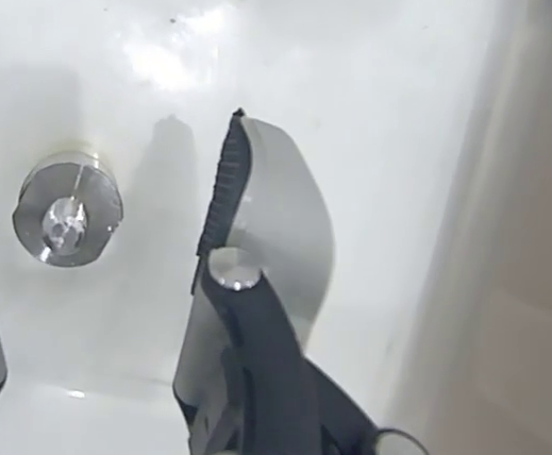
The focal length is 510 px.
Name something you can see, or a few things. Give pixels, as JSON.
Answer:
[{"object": "small metal stud", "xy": [66, 223]}]

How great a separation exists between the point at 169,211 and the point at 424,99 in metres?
0.090

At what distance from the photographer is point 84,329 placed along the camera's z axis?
0.534 feet

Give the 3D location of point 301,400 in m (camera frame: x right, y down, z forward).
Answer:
(0.003, 0.024, 0.078)

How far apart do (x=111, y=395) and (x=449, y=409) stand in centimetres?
11.2

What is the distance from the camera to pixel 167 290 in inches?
6.64

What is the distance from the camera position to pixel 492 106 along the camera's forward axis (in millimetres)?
184

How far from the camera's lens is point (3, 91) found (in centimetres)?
13.5

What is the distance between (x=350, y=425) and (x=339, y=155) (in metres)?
0.105

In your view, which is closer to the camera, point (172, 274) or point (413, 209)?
point (172, 274)

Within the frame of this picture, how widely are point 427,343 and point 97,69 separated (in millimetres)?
145

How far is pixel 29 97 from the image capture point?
138 mm

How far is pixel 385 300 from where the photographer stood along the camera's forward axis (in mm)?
195

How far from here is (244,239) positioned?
0.337ft

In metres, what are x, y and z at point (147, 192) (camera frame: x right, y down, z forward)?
(-0.040, -0.010, 0.158)

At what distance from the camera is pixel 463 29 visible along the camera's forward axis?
17.7cm
